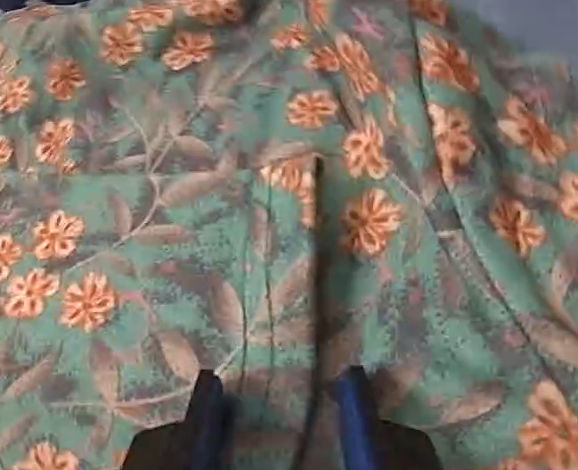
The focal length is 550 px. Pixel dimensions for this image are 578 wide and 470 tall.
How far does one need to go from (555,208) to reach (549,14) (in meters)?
0.094

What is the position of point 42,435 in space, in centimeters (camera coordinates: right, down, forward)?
(-6.4, 5.2, 12.5)

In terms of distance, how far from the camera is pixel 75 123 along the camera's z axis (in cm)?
19.5

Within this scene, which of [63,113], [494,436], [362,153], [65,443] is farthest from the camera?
[63,113]

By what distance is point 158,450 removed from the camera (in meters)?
0.090

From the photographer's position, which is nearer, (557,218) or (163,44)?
(557,218)

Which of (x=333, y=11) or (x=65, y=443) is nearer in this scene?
(x=65, y=443)

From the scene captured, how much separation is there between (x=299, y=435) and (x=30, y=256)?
0.362ft

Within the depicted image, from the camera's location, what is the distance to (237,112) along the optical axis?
17.4 centimetres

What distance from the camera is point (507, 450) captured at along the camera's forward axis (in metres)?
0.092

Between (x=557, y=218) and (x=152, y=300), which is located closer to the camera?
(x=557, y=218)

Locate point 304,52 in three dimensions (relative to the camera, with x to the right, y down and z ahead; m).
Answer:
(0.005, -0.063, 0.180)

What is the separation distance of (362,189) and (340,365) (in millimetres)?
48

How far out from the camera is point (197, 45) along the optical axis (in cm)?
19.8

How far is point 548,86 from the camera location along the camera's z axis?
0.133 meters

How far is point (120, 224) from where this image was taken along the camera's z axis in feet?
0.532

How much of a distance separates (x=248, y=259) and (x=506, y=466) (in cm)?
8.1

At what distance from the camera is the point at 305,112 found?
0.164 metres

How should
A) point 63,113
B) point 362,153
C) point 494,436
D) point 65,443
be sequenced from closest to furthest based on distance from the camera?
1. point 494,436
2. point 65,443
3. point 362,153
4. point 63,113

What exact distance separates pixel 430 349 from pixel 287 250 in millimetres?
46

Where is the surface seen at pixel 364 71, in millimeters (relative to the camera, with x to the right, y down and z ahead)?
(22, -47, 151)

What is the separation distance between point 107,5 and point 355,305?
18.3 centimetres

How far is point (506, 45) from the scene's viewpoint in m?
0.146
